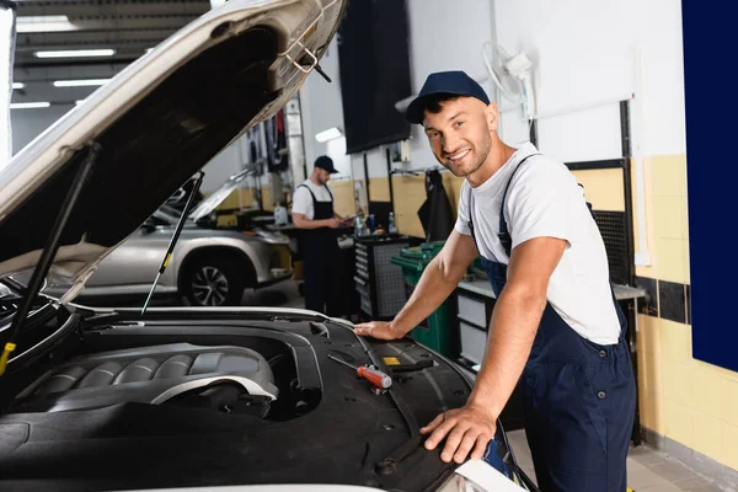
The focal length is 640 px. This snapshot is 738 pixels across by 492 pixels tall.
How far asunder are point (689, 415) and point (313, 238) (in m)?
3.71

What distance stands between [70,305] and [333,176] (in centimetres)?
738

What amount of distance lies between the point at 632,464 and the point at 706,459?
1.01 ft

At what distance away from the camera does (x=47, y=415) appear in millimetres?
1319

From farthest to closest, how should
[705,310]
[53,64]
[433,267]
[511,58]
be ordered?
[53,64] > [511,58] > [705,310] > [433,267]

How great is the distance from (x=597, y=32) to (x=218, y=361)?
2.49m

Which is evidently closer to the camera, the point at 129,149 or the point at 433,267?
the point at 129,149

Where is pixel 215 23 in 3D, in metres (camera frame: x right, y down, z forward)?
(-0.24, -0.35, 1.00)

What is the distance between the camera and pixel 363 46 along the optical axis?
6.72m

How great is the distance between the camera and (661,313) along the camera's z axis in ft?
9.71

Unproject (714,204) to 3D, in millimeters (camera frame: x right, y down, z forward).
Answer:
(1340, -160, 2494)

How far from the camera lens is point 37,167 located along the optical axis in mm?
978

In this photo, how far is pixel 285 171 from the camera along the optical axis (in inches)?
438

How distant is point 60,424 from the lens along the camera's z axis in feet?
4.18

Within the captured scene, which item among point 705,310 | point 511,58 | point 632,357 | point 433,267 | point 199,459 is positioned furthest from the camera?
point 511,58

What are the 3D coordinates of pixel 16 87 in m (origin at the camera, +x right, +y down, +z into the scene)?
(-8.92, -4.00, 16.25)

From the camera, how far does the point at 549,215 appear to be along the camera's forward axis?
147 centimetres

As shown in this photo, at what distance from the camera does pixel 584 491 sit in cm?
160

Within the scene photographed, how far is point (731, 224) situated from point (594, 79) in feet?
3.73

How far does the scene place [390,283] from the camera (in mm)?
5559

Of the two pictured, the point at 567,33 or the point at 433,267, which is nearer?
the point at 433,267

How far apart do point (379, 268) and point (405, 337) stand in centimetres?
351

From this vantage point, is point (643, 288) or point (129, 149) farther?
point (643, 288)
